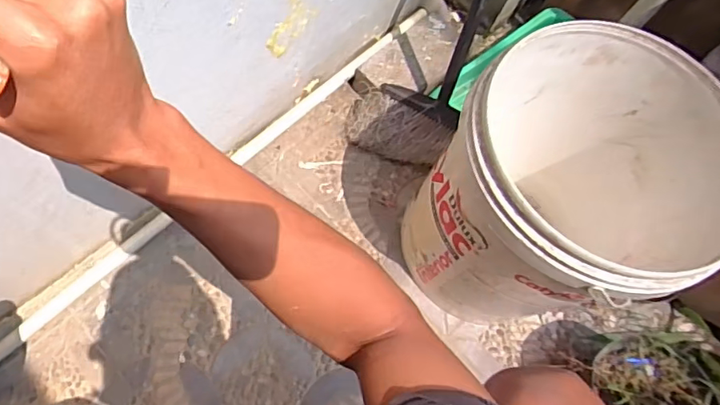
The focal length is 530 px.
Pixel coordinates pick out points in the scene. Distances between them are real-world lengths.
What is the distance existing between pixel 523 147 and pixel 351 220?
285mm

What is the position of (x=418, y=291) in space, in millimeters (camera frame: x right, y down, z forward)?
(89, 141, 861)

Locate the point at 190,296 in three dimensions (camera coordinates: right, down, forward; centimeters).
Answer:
(-25.8, 14.2, 77.9)

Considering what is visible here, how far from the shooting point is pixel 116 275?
0.763m

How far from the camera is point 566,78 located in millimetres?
735

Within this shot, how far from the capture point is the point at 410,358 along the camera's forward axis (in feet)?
1.183

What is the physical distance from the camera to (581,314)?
0.910 meters

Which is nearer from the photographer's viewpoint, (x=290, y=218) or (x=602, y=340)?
(x=290, y=218)

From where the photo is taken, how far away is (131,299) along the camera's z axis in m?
0.758

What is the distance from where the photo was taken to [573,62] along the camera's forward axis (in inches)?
28.07

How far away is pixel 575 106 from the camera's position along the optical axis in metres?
0.771

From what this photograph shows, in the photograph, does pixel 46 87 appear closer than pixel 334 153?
Yes

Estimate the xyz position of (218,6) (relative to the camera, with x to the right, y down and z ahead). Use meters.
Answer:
(-0.154, -0.212, 0.563)

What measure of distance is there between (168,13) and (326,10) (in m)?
0.303

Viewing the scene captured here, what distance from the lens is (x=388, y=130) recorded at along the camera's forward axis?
89.9 cm

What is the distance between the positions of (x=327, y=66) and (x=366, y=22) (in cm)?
9.8

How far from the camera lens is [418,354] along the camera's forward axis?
0.364 metres

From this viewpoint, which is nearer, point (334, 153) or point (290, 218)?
point (290, 218)

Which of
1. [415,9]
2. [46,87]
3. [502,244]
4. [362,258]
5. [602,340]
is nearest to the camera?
[46,87]

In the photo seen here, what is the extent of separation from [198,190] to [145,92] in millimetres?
60

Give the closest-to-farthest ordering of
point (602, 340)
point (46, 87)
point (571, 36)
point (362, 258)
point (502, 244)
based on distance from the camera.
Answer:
point (46, 87)
point (362, 258)
point (502, 244)
point (571, 36)
point (602, 340)

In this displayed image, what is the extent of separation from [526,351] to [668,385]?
0.184m

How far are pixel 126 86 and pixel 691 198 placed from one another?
0.651 m
